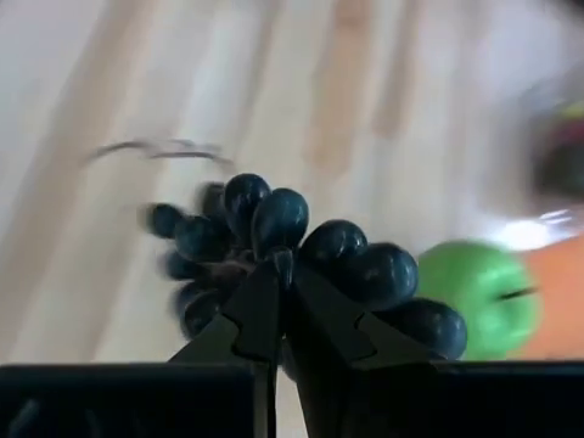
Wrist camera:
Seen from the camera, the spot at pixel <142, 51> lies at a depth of 272 mm.
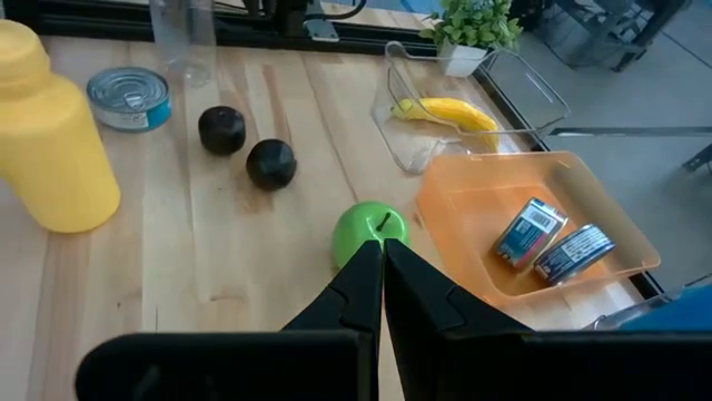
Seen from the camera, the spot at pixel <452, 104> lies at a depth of 570 mm.
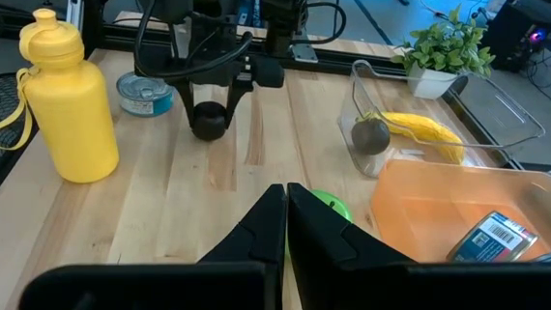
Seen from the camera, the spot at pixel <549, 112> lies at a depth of 2609 mm.
